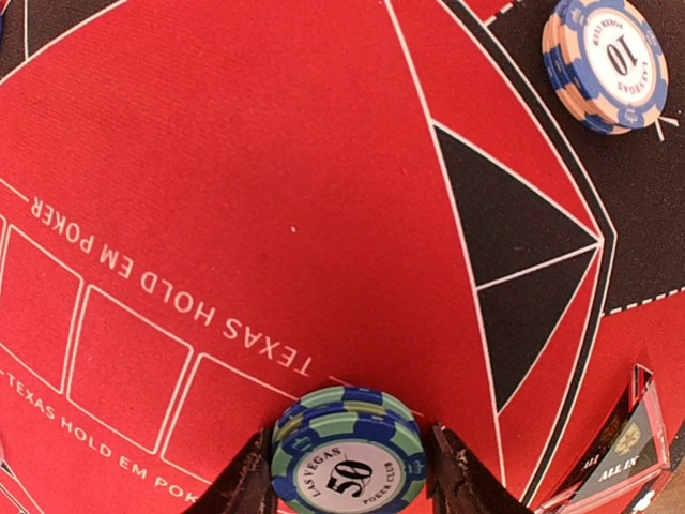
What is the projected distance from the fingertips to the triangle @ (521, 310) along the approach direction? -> 1.2 cm
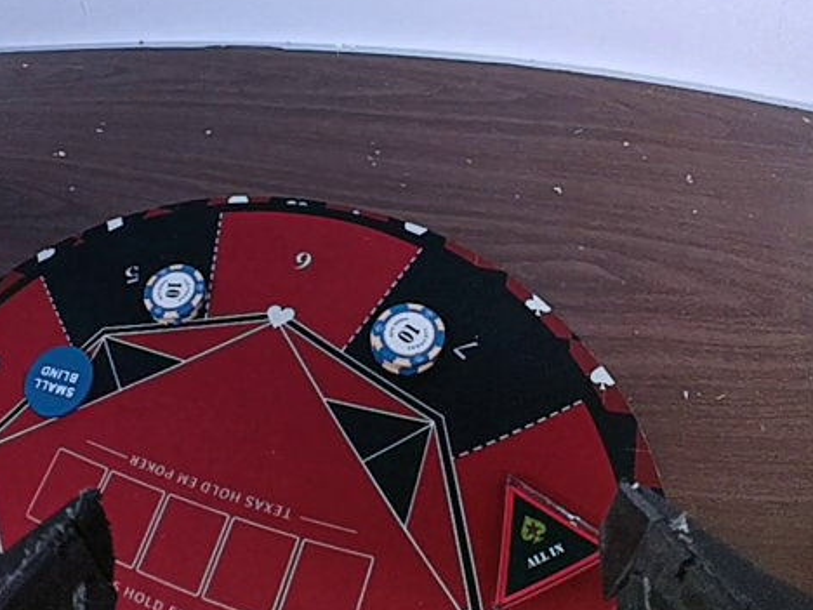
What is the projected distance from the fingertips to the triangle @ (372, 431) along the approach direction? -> 16.1 cm
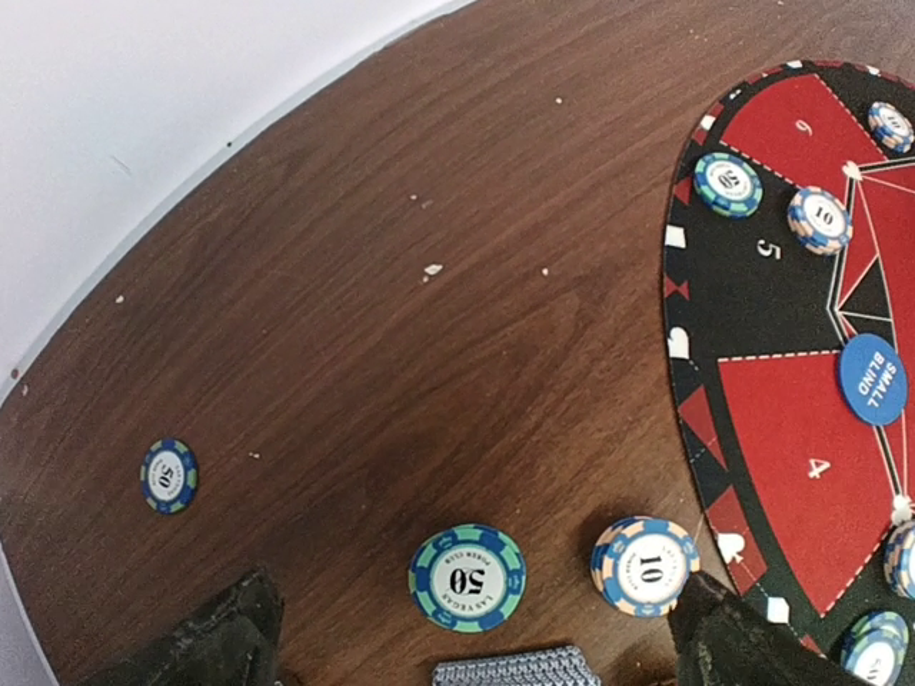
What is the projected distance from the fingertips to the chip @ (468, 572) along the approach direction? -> 5.5 cm
